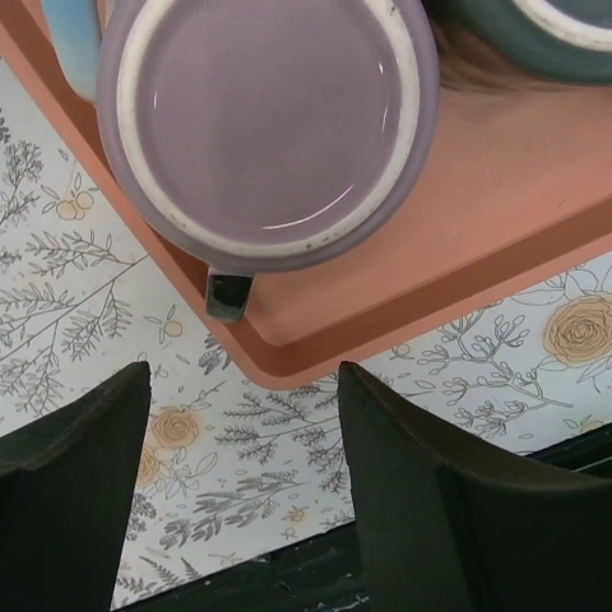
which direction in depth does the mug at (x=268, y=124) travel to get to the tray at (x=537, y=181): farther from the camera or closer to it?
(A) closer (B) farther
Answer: B
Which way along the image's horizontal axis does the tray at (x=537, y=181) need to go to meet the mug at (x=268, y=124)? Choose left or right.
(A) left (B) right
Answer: A
